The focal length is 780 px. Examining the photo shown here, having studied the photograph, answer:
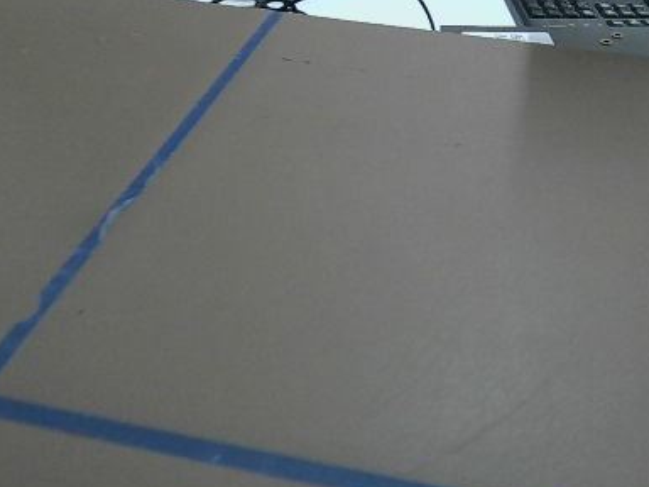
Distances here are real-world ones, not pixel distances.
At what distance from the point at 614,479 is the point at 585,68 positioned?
0.350 m

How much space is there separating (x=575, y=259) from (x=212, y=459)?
211 millimetres

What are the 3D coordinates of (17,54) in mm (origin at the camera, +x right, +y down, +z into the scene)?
(-223, -138, 582)

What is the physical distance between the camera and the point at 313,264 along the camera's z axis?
40.8 centimetres

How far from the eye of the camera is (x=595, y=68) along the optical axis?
56.6cm

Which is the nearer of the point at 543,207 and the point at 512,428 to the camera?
the point at 512,428

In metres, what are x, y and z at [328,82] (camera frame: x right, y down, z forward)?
(0.003, -0.115, 0.552)

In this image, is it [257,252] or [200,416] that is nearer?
[200,416]

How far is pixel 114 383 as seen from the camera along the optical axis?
13.93 inches

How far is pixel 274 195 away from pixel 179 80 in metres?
0.153

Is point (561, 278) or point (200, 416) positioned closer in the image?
point (200, 416)

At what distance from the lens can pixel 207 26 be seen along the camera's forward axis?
0.617 meters

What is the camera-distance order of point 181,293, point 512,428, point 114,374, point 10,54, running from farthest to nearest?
point 10,54 > point 181,293 > point 114,374 > point 512,428

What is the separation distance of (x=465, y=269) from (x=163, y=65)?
11.40 inches

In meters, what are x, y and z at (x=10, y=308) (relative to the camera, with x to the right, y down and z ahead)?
(-0.148, 0.030, 0.388)

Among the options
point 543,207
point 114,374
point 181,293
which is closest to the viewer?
point 114,374

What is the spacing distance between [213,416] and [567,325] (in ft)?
0.555

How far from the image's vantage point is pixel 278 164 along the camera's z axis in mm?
475

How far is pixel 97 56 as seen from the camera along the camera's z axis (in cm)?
58.0

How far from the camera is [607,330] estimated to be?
37.0cm

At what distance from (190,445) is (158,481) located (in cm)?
1.9

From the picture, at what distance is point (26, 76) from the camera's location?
0.556 m

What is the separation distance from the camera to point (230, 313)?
38.3 centimetres
